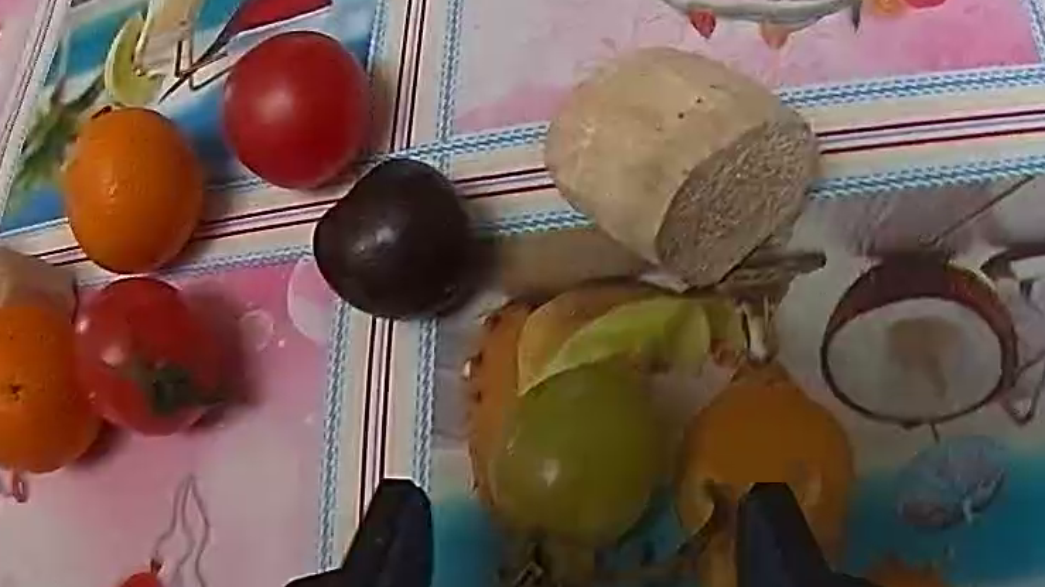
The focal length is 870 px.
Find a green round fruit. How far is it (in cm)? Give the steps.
Position in the image: (583, 451)
Endpoints: (558, 539), (607, 362)
Size in the image = √((607 - 558)² + (539 - 362)²) = 184 px
True size ≈ 2.8 cm
Distance = focal length × true size / size in the image = 870 × 2.8 / 184 = 13.2 cm
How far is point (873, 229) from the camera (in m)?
0.147
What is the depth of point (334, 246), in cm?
14.9
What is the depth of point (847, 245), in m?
0.148
